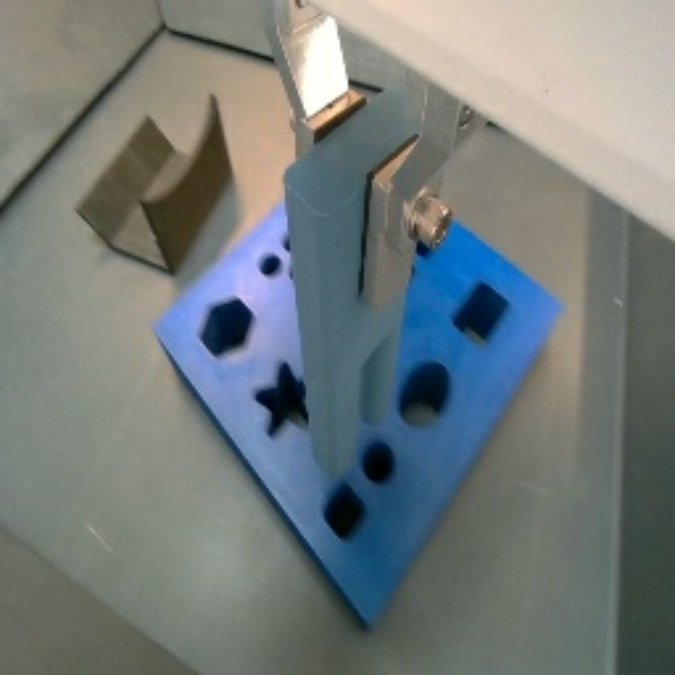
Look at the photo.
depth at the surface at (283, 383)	31.7 cm.
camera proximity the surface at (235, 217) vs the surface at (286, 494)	The surface at (286, 494).
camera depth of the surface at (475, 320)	35.7 cm.
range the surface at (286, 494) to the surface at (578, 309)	29.3 cm.
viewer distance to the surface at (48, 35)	50.7 cm.
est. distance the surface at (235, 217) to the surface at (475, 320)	25.7 cm.
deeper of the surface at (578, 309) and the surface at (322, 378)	The surface at (578, 309).
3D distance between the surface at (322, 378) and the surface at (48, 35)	56.5 cm.
